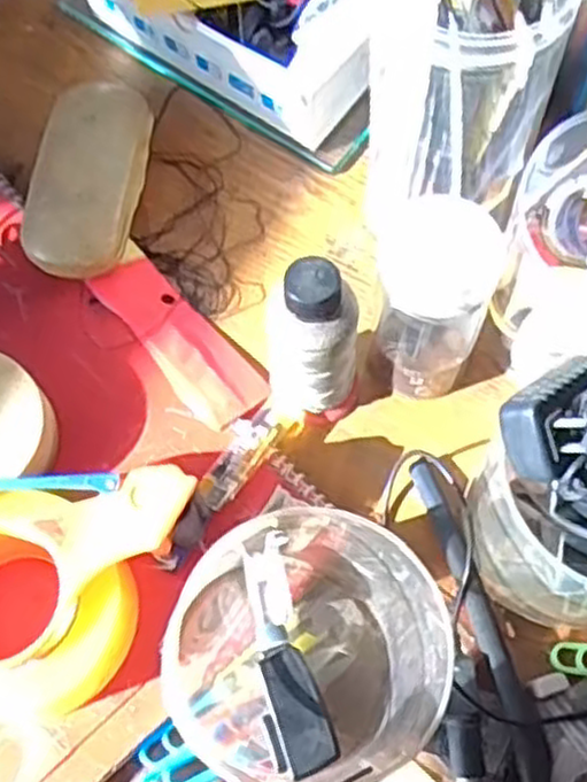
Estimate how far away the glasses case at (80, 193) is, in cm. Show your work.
Edges: (115, 84), (61, 279)
True span ≈ 13.4 cm
Apparent span = √((115 − 61)² + (279 − 84)²) = 202 px
Focal length ≈ 860 px
Depth = focal length × true span ÷ apparent span = 860 × 13.4 ÷ 202 = 57.0 cm
